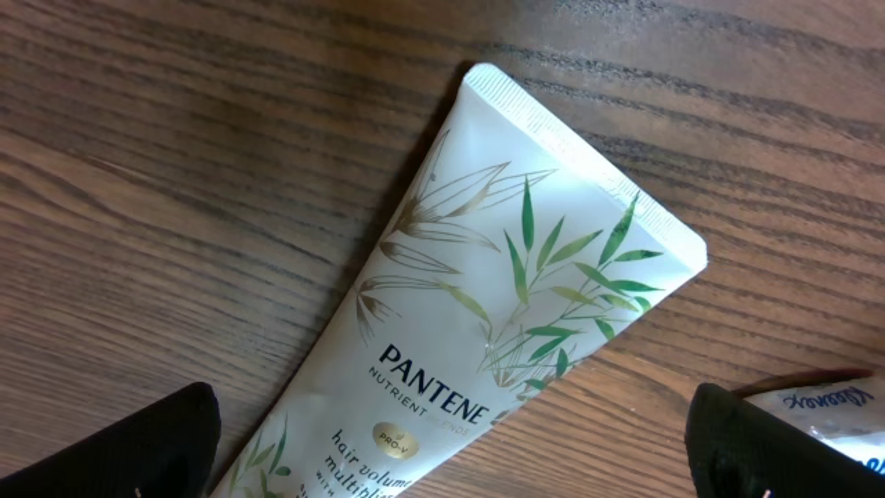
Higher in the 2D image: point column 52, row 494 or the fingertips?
The fingertips
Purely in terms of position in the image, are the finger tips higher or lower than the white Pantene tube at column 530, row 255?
Lower
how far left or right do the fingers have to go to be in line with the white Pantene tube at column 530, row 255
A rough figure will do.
Right by 2 cm
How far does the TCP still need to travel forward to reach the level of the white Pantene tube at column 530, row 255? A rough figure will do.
3 cm
